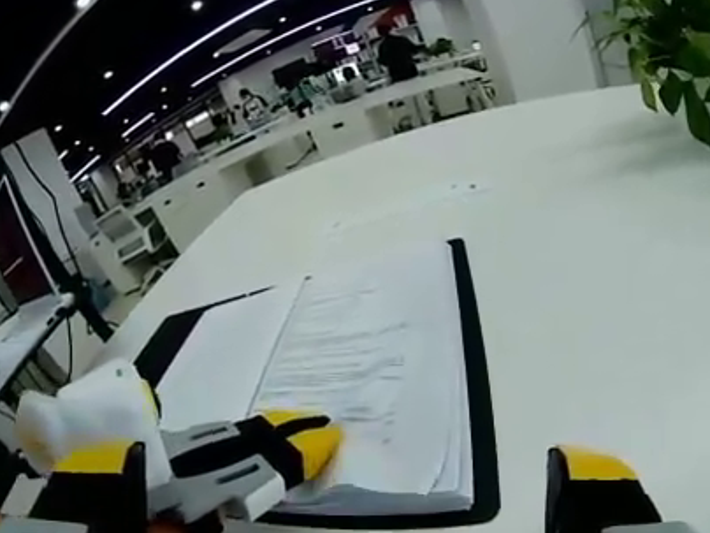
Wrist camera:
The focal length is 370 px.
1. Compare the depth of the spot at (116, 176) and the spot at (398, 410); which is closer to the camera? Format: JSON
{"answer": "spot at (398, 410)"}
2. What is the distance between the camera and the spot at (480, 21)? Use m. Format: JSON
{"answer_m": 2.251}
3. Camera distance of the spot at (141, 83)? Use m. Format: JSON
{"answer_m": 4.516}
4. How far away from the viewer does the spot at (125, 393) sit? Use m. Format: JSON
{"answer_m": 0.141}
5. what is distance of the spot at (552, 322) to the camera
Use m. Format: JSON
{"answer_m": 0.265}
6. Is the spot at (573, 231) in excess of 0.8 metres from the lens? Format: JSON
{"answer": false}
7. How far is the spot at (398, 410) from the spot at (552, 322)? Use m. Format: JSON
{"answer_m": 0.142}
